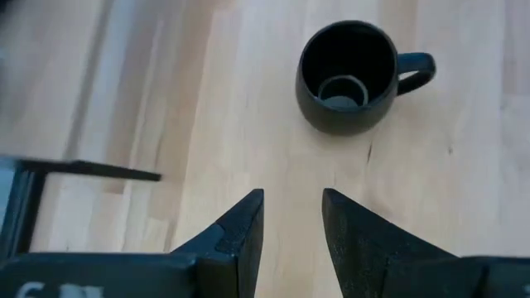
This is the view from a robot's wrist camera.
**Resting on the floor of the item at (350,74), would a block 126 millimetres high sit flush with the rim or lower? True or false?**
false

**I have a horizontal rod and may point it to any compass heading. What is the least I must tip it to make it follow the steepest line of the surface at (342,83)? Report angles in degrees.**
45

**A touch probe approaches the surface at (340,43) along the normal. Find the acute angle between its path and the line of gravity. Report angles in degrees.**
76

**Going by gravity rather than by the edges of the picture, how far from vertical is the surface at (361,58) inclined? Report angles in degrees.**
15

